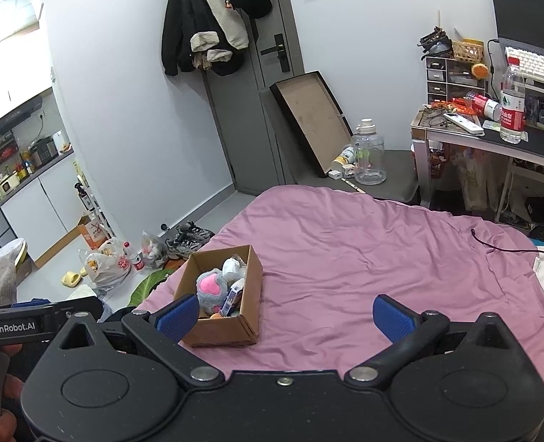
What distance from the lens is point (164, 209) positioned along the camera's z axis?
1.675 metres

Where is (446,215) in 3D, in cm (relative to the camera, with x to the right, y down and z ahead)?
(46.5, -1.7, 61.9)

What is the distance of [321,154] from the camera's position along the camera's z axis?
1049 mm

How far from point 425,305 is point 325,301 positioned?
8.04 inches

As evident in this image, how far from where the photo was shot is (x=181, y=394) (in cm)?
4.8

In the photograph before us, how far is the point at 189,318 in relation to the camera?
0.117 m

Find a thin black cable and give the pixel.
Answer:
(511, 251)

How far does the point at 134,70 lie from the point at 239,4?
0.704 meters

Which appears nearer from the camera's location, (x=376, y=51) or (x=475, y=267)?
(x=475, y=267)

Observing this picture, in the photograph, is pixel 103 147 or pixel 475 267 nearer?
pixel 475 267

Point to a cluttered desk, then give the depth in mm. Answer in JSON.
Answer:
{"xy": [495, 140], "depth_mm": 484}

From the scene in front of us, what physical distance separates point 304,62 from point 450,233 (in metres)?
1.052

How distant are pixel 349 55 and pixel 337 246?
0.900 meters

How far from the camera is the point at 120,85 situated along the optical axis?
1227 millimetres

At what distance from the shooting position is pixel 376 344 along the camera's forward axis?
414mm

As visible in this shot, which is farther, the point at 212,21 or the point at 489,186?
the point at 212,21

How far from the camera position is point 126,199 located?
57.30 inches

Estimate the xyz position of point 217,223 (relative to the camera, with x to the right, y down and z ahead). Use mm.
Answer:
(-365, 16, 1800)

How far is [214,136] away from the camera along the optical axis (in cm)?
185.2
